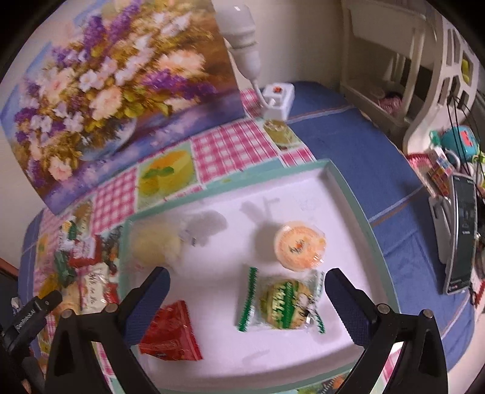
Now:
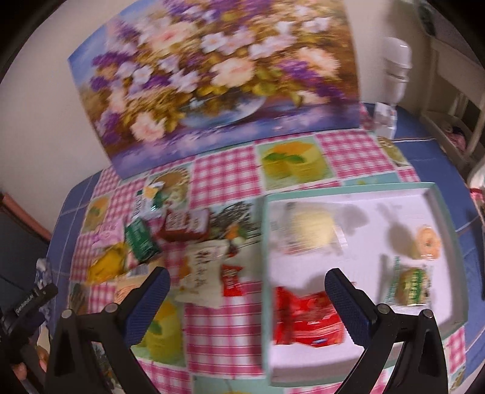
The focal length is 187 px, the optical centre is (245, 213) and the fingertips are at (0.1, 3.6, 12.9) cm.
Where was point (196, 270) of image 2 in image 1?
[90, 290]
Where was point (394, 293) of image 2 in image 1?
[255, 314]
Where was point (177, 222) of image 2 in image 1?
[79, 251]
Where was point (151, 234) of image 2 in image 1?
[67, 263]
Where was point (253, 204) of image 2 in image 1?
[123, 226]
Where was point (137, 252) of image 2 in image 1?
[61, 279]
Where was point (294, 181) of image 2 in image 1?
[160, 196]
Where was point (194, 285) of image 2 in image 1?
[90, 302]
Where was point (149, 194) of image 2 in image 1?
[67, 227]
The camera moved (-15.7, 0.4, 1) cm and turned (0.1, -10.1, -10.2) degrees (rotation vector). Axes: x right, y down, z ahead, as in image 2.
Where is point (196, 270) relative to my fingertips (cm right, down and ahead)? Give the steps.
In image 1: (90, 290)
Lens distortion: too large to triangulate
Depth: about 22.7 cm
Right of the camera: about -6.3 cm
Down from the camera: about 7.3 cm
From the fingertips = (right, down, depth) - fingertips = (-6.3, 7.3, 22.7) - (0.1, 3.6, 12.9) = (-6.4, 3.7, 9.8) cm
Would closing now pinch that exact spot? no
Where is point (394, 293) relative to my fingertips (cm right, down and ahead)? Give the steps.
In image 1: (255, 314)
Lens distortion: too large to triangulate
Depth: about 16.2 cm
Right of the camera: about 18.7 cm
Down from the camera: about 10.1 cm
From the fingertips = (right, down, depth) - fingertips = (18.7, 10.1, 16.2) - (0.1, 3.6, 12.9) = (18.6, 6.5, 3.3) cm
Would closing now pinch that exact spot? no
